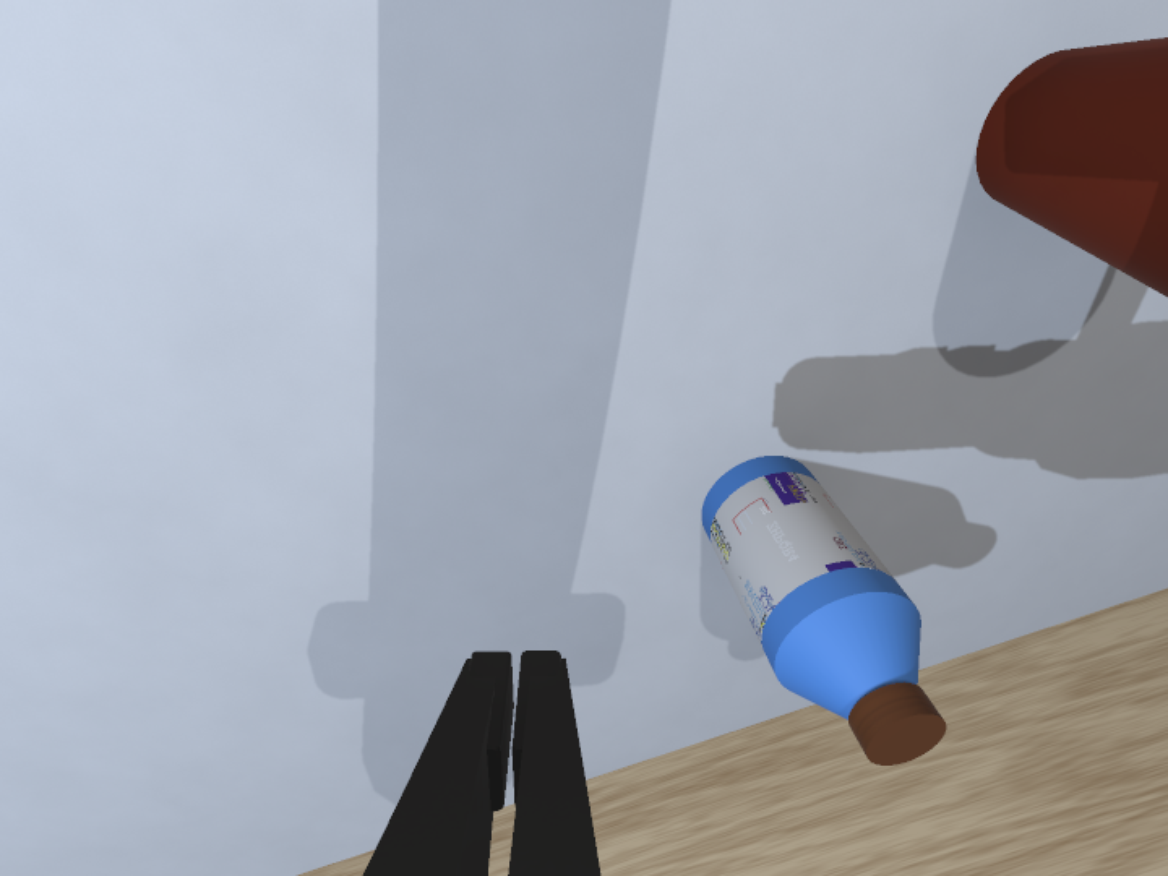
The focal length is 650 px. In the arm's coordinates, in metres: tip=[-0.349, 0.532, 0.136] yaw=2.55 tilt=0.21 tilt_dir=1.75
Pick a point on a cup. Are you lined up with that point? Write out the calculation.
Cup: pixel (1087, 153)
Spot straight below the gripper: (484, 323)
Error right in the picture: about 0.194 m
Error up in the picture: about 0.072 m
Picture right, in the arm's axes = (cos(yaw), sin(yaw)) = (cos(2.55), sin(2.55)) = (-0.830, 0.558)
Picture up, in the arm's axes = (-sin(yaw), cos(yaw)) = (-0.558, -0.830)
Move = error right * picture right + error up * picture up = 0.194 * (-0.830, 0.558) + 0.072 * (-0.558, -0.830) = (-0.201, 0.048) m
Goal = tip + move = (-0.349, 0.532) + (-0.201, 0.048) = (-0.550, 0.580) m
Distance to move = sqrt((-0.201)^2 + 0.048^2) = 0.207 m
Lined up (within 0.02 m)? 0.207 >= 0.02, so no
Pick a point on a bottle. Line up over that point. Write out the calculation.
Bottle: pixel (823, 605)
Spot straight below the gripper: (484, 323)
Error right in the picture: about 0.121 m
Error up in the picture: about -0.083 m
Picture right, in the arm's axes = (cos(yaw), sin(yaw)) = (cos(2.55), sin(2.55)) = (-0.830, 0.558)
Picture up, in the arm's axes = (-sin(yaw), cos(yaw)) = (-0.558, -0.830)
Move = error right * picture right + error up * picture up = 0.121 * (-0.830, 0.558) + (-0.083) * (-0.558, -0.830) = (-0.054, 0.136) m
Goal = tip + move = (-0.349, 0.532) + (-0.054, 0.136) = (-0.403, 0.668) m
Distance to move = sqrt((-0.054)^2 + 0.136^2) = 0.146 m
Already lined up (within 0.02 m)? 0.146 >= 0.02, so no
